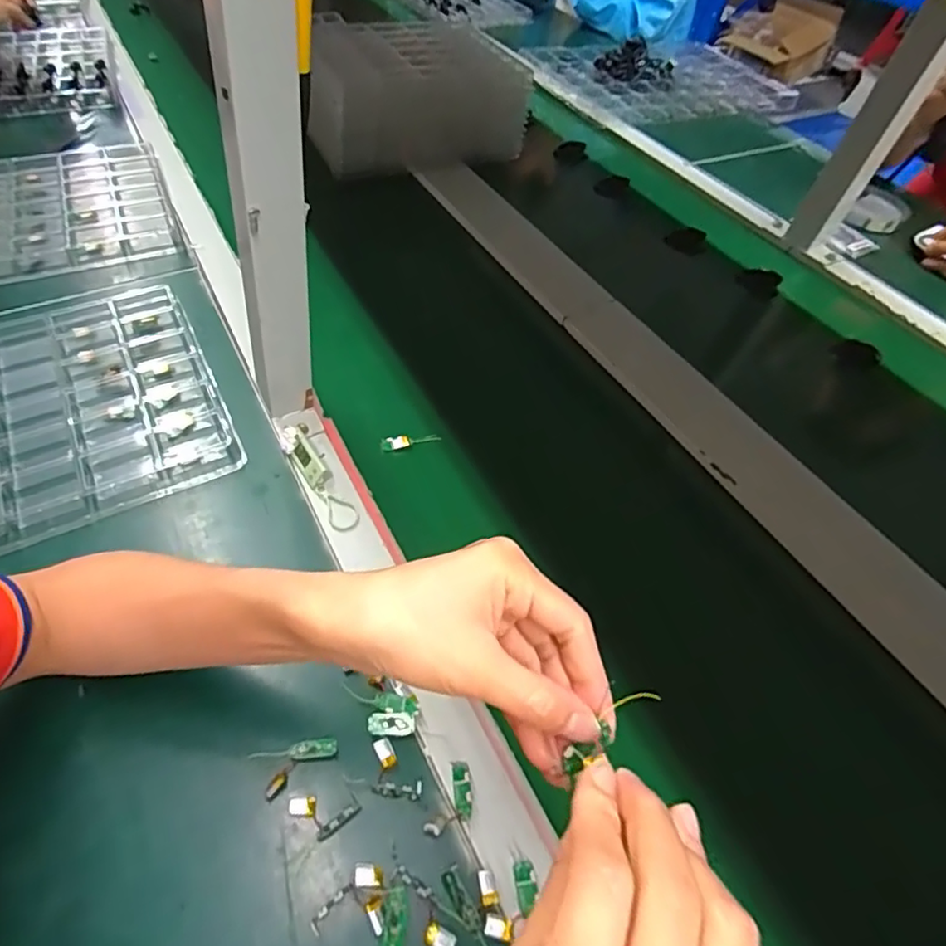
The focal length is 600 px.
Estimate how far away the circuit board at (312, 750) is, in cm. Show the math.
Endpoints: (287, 753), (338, 748)
Physical size: about 3.1 cm
Size in pixels = sqrt((338 - 287)^2 + (753 - 748)^2) = 51 px
Distance from the camera = focal length * physical size / size in pixels = 600 * 3.1 / 51 = 36.5 cm
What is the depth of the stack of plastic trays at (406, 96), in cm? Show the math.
Endpoints: (310, 95), (531, 95)
Physical size: about 33.5 cm
Size in pixels = 531 - 310 = 221 px
Distance from the camera = focal length * physical size / size in pixels = 600 * 33.5 / 221 = 91.0 cm
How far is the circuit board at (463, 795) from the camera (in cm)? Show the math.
Endpoints: (461, 761), (463, 821)
Physical size: about 3.6 cm
Size in pixels = sqrt((463 - 461)^2 + (821 - 761)^2) = 60 px
Distance from the camera = focal length * physical size / size in pixels = 600 * 3.6 / 60 = 36.0 cm
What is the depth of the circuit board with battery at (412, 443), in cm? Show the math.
Endpoints: (381, 447), (439, 436)
Physical size: about 5.5 cm
Size in pixels = sqrt((439 - 381)^2 + (447 - 436)^2) = 59 px
Distance from the camera = focal length * physical size / size in pixels = 600 * 5.5 / 59 = 55.9 cm
